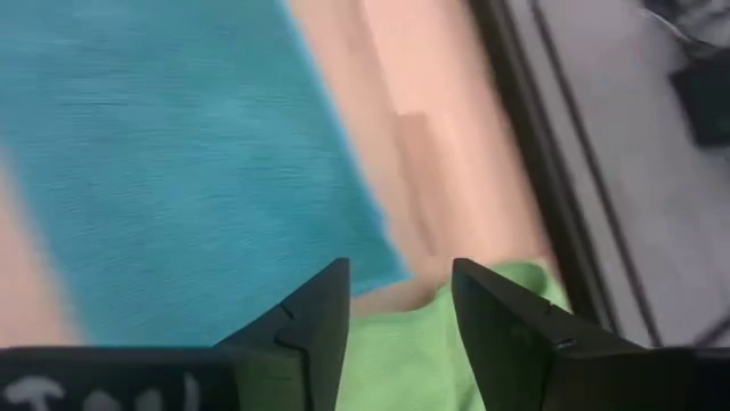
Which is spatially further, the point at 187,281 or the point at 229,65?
the point at 229,65

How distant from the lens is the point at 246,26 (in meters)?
0.205

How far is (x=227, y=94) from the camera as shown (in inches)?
7.62

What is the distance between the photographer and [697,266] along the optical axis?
1.768m

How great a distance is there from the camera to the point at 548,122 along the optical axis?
26.3cm

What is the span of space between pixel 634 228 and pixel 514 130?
1760 mm

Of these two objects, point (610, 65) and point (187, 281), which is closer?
point (187, 281)

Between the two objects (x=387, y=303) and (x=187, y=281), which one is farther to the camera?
(x=387, y=303)

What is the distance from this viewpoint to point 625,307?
0.259 meters

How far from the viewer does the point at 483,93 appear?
0.268 m

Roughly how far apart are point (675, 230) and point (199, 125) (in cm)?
223.3

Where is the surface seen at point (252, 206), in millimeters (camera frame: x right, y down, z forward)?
(-58, -1, 187)

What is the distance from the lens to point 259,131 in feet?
0.644

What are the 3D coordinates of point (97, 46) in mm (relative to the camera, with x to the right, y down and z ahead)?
(-128, -76, 173)

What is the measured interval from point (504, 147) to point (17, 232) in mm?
272

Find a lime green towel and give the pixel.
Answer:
[399, 354]

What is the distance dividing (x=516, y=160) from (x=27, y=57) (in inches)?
11.02

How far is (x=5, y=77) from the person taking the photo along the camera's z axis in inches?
6.17
